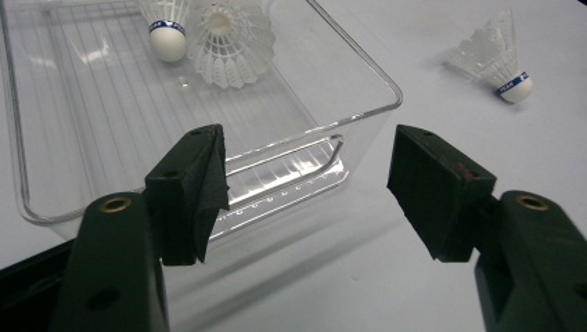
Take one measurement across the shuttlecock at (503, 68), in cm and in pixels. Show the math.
Physical size ≈ 7.8 cm
Opposite edges: (474, 31), (525, 97)
Size in the image = √((525 − 474)² + (97 − 31)²) = 83 px
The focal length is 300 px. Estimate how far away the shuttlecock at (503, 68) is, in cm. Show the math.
Distance from the camera = focal length × physical size / size in the image = 300 × 7.8 / 83 = 28.2 cm
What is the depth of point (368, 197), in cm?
20.3
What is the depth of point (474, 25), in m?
0.369
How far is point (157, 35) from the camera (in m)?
0.214
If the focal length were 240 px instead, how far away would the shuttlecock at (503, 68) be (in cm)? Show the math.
Distance from the camera = focal length × physical size / size in the image = 240 × 7.8 / 83 = 22.6 cm
